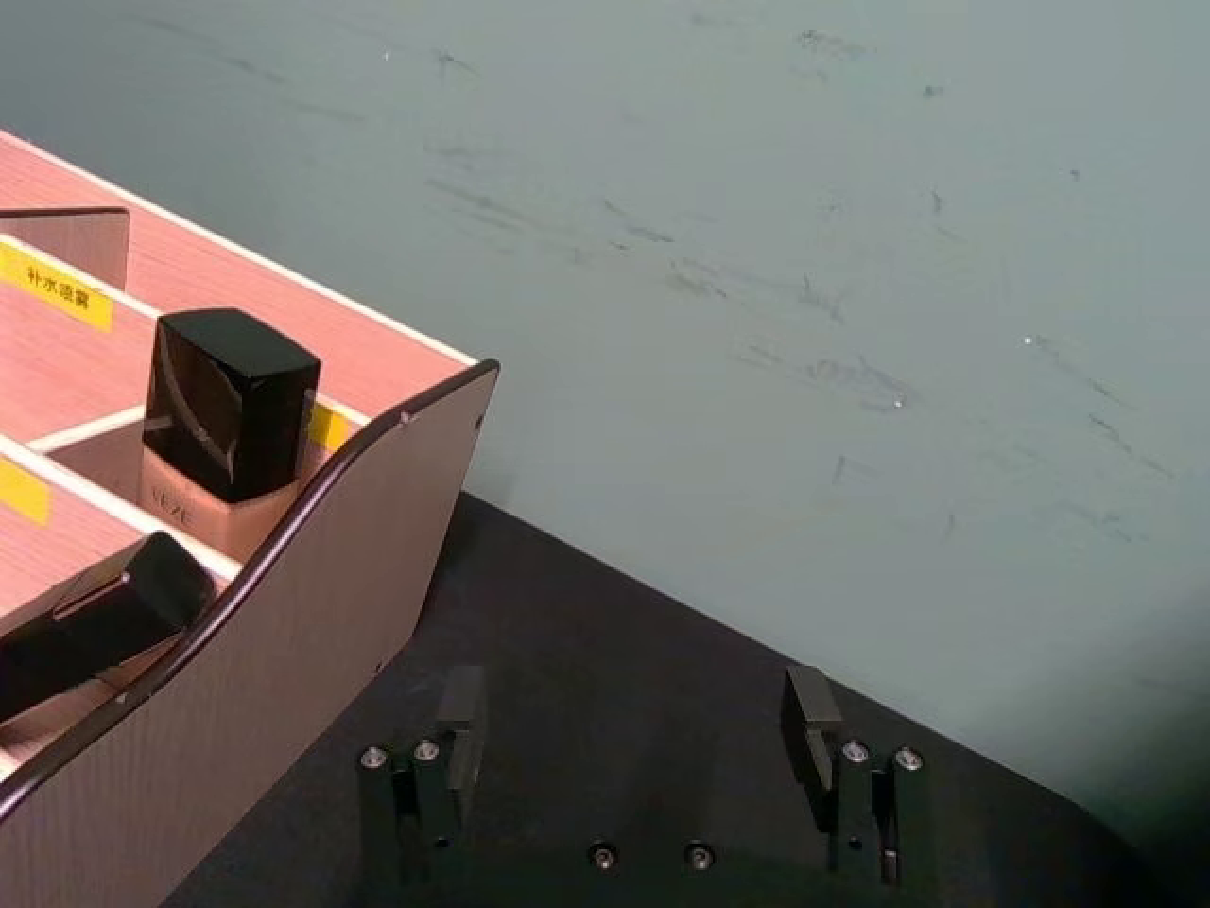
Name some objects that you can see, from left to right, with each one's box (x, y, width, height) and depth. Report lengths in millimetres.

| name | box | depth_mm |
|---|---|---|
| wooden organizer shelf | [0, 132, 497, 776] | 159 |
| black cap foundation bottle | [0, 532, 216, 191] | 161 |
| black cap foundation bottle | [140, 308, 181, 252] | 191 |

